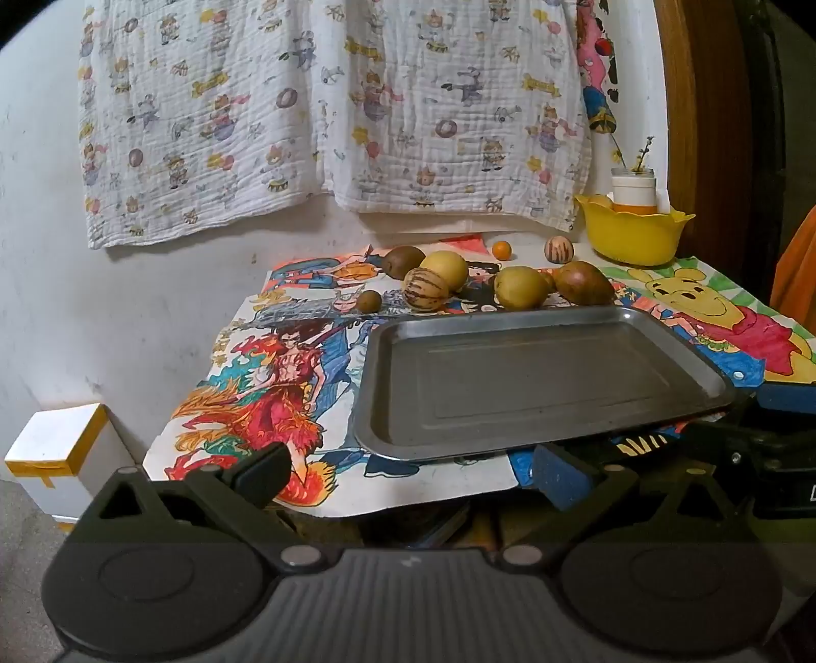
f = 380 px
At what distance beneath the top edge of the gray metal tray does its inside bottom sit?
approximately 1.5 centimetres
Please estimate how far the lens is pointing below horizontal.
approximately 25 degrees
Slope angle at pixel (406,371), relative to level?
approximately 0 degrees
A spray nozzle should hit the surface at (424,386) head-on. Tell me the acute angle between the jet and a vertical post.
approximately 2 degrees
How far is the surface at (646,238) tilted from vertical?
approximately 22 degrees
